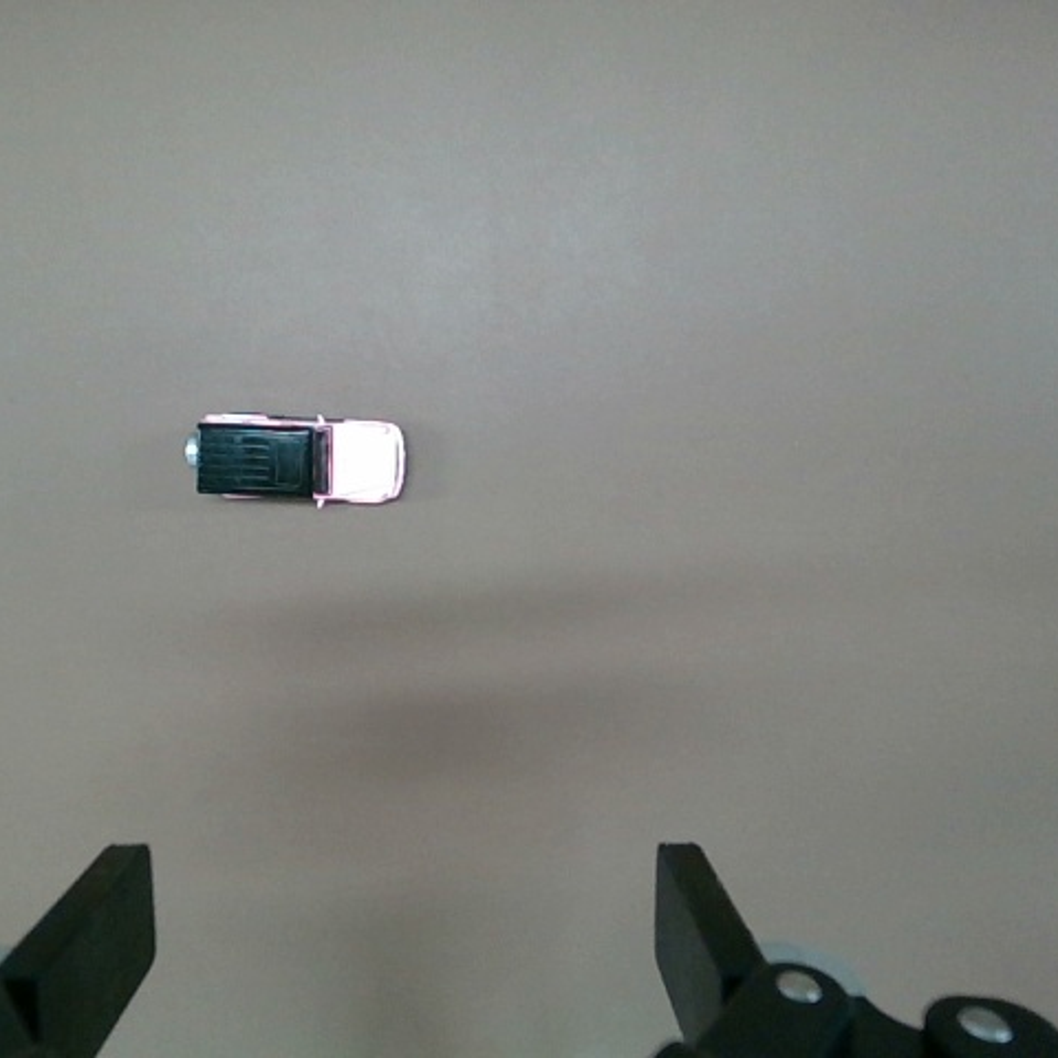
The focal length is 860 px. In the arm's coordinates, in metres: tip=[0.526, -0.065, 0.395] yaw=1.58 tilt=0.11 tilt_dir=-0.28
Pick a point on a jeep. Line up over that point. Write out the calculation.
Jeep: pixel (303, 457)
Going straight down, the gripper lands at: (463, 518)
Offset right in the image ≈ -0.093 m
Offset up in the image ≈ 0.046 m
Image right, in the arm's axes = (cos(yaw), sin(yaw)) = (cos(1.58), sin(1.58)) = (-0.009, 1.000)
Image up, in the arm's axes = (-sin(yaw), cos(yaw)) = (-1.000, -0.009)
Move = offset right * image right + offset up * image up = -0.093 * (-0.009, 1.000) + 0.046 * (-1.000, -0.009) = (-0.045, -0.093) m
Goal = tip + move = (0.526, -0.065) + (-0.045, -0.093) = (0.481, -0.158) m
Distance to move = sqrt((-0.045)^2 + (-0.093)^2) = 0.103 m
Lined up to begin with (within 0.02 m)? 0.103 >= 0.02, so no
